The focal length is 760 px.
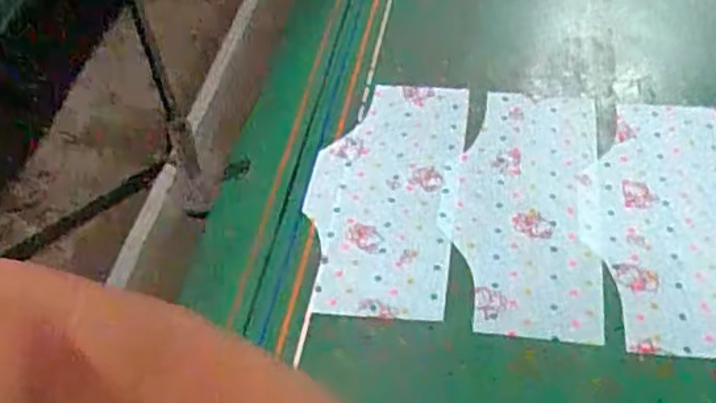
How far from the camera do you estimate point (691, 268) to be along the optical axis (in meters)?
0.62

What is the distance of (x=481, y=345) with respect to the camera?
1.927 ft

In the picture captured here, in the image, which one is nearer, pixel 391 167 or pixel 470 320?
pixel 470 320

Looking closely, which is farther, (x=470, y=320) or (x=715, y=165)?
(x=715, y=165)

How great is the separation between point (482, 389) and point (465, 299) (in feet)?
0.27

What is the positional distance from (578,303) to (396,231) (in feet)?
0.54

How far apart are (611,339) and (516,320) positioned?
7.1cm

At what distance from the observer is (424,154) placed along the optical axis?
74.0cm

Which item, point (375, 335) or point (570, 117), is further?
point (570, 117)

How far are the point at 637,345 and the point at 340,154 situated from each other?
0.32 m

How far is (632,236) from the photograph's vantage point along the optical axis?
647 millimetres

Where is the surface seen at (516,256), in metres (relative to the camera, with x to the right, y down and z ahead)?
(0.134, 0.046, 0.642)

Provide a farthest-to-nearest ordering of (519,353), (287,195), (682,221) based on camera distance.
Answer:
(287,195) → (682,221) → (519,353)

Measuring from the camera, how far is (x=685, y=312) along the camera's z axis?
587 millimetres

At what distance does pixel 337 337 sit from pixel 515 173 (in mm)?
238

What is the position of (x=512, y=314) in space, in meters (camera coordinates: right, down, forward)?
(0.122, 0.089, 0.602)

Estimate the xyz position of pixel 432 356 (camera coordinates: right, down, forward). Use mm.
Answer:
(57, 119, 587)

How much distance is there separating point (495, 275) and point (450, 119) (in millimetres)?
204

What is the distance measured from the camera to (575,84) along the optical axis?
78.8cm

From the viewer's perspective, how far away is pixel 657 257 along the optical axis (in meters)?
0.63

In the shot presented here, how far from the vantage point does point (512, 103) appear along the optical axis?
77.4cm

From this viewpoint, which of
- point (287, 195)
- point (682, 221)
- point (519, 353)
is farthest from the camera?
point (287, 195)

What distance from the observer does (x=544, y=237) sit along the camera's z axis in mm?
654
